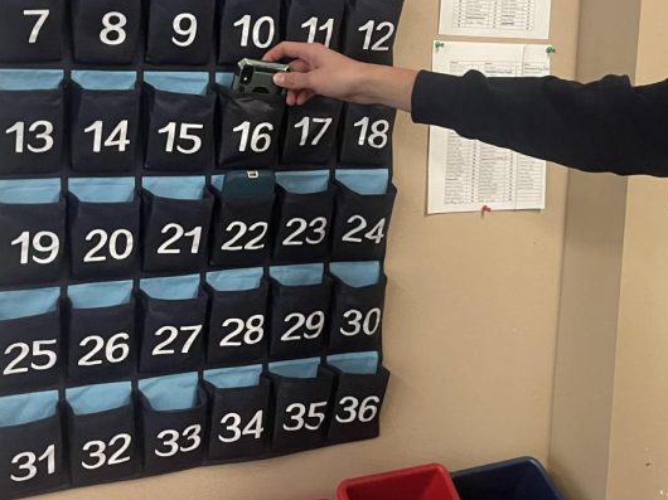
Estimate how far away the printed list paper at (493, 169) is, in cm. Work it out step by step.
Opposite edges: (489, 42), (489, 212)
Physical span ≈ 27.3 cm
Span in the image = 212 - 42 = 170 px
Focal length ≈ 1020 px
Depth = focal length × physical span / span in the image = 1020 × 27.3 / 170 = 163.8 cm
